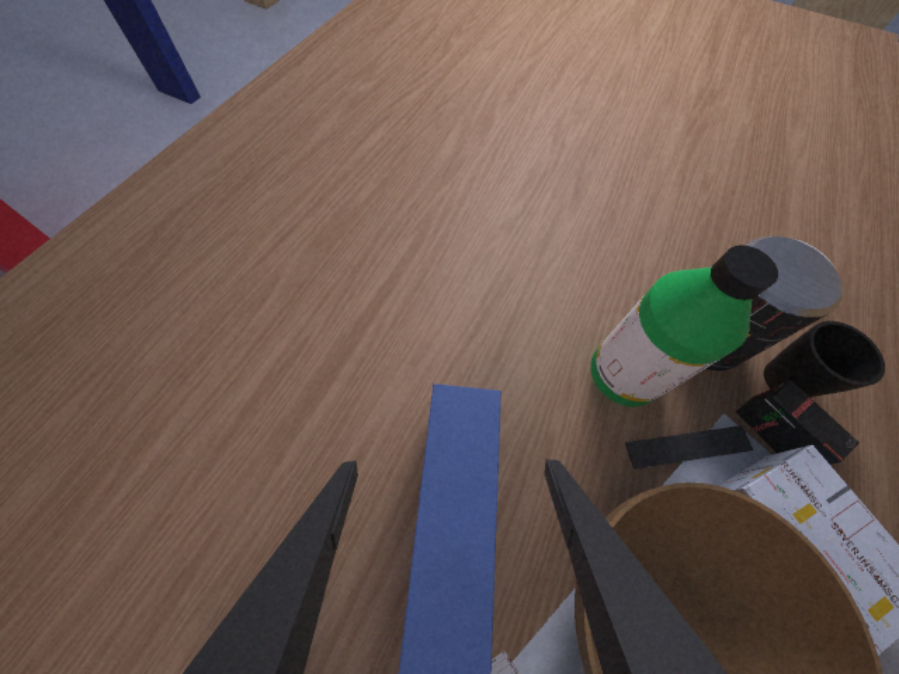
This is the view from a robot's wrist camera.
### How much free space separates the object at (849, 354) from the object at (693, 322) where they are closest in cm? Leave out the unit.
8.9

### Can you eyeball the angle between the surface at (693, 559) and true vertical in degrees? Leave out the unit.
58

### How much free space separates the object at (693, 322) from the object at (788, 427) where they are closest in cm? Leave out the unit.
6.6

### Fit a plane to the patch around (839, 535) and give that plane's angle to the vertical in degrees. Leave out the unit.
90

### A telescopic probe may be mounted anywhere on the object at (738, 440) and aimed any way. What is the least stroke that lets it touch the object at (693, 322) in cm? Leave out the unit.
2.9

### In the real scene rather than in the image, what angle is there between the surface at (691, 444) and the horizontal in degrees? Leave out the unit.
0

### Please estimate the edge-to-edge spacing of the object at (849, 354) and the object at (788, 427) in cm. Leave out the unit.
1.3

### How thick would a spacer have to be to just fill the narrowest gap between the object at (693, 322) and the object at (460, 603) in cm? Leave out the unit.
10.6

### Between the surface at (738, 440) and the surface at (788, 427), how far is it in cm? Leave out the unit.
3.7

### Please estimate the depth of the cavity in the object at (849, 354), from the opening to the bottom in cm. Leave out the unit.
5.9

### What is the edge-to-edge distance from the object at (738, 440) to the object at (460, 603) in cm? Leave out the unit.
11.8

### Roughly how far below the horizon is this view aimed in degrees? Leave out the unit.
63

